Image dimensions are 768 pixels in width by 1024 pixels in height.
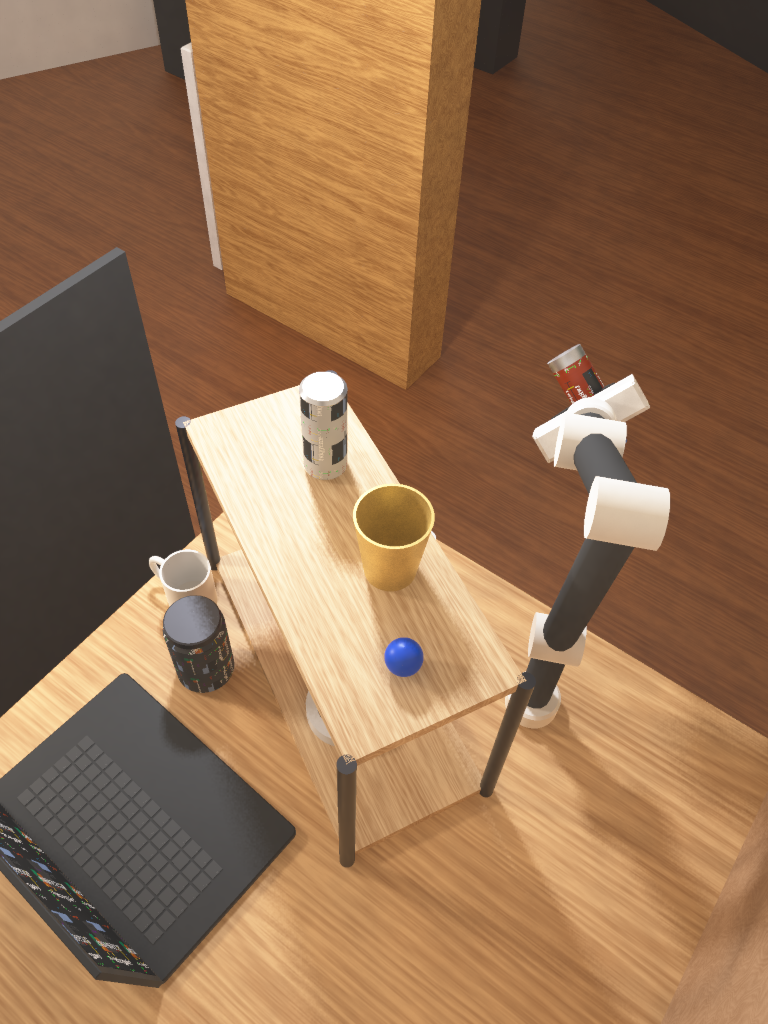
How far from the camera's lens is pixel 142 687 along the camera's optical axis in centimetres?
119.7

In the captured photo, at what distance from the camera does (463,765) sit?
44.78 inches

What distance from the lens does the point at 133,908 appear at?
102.2 cm

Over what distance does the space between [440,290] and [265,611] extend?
4.328 ft

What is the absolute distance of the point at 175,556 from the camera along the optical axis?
1.250 m

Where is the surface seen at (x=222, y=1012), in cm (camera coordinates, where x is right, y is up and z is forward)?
(-18.4, -56.9, 97.1)

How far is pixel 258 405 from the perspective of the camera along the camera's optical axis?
3.601 feet

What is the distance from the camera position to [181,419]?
1.078m

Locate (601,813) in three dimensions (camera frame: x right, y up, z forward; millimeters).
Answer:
(286, -396, 1122)

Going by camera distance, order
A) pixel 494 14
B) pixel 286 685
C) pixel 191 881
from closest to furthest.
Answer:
pixel 191 881 → pixel 286 685 → pixel 494 14

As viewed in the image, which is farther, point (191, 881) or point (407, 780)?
point (407, 780)

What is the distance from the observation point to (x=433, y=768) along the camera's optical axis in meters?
1.134

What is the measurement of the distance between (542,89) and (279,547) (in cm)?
323.5

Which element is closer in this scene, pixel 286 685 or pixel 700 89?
pixel 286 685

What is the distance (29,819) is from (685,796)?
85.3cm

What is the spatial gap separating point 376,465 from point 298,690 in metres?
0.359

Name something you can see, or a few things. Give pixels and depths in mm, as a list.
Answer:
- cup [395, 527]: 941 mm
- mug [184, 575]: 1295 mm

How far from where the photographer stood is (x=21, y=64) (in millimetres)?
3449
